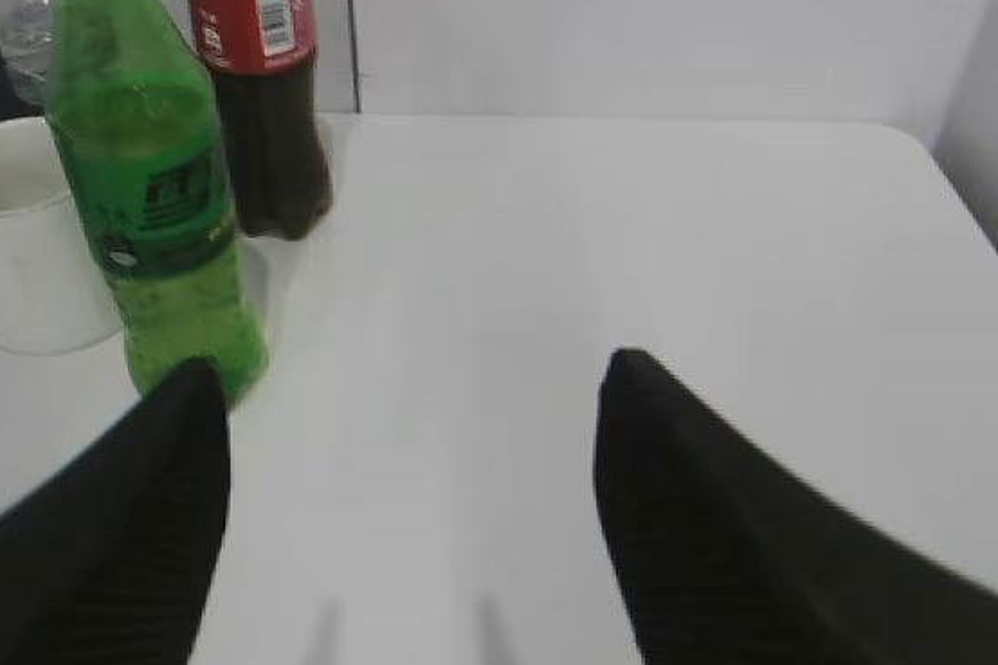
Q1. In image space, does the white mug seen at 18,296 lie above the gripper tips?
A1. yes

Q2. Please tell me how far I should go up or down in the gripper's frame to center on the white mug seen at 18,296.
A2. down by 12.1 cm

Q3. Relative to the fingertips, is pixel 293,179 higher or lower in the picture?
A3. higher

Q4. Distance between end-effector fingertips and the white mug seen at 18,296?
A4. 34.4 cm

